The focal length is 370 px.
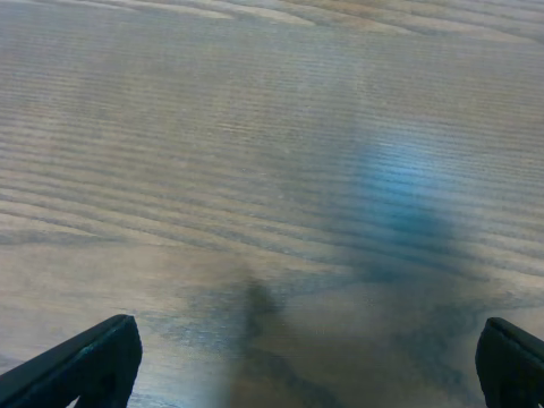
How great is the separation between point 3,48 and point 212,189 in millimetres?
205

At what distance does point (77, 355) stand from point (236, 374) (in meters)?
0.105

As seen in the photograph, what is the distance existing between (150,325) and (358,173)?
0.438 ft

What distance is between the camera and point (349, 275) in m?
0.181

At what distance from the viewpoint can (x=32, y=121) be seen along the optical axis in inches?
9.74

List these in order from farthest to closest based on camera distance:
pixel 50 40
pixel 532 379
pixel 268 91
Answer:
pixel 50 40 > pixel 268 91 > pixel 532 379

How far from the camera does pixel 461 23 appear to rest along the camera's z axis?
10.15 inches

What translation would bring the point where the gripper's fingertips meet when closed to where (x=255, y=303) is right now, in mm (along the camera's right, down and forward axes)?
(-15, 14, 85)

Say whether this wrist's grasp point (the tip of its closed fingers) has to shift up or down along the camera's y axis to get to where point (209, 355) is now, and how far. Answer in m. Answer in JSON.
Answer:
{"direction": "down", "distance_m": 0.035}

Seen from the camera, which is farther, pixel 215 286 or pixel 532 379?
pixel 215 286

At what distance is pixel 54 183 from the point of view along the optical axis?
0.734ft

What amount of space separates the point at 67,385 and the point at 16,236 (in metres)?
0.170

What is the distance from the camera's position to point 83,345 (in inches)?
3.08

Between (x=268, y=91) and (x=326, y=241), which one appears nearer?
(x=326, y=241)

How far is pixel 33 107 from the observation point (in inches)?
9.98

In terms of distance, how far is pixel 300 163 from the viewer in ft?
0.702

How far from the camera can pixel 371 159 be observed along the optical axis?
21.1 centimetres

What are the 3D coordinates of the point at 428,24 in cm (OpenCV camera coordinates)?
(11.6, -13.2, 26.0)

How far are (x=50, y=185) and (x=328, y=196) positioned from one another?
0.160 metres

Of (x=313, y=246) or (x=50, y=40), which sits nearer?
(x=313, y=246)

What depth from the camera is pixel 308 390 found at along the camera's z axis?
6.28 inches

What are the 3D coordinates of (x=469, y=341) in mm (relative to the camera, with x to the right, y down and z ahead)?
(91, 63, 161)

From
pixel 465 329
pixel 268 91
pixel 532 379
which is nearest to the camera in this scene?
pixel 532 379

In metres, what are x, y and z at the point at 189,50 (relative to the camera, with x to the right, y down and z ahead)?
(-0.057, -0.109, 0.266)

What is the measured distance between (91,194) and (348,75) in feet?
0.574

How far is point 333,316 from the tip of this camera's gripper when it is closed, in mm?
83

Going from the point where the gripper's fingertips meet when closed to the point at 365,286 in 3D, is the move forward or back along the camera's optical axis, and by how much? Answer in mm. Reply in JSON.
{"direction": "forward", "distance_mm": 83}
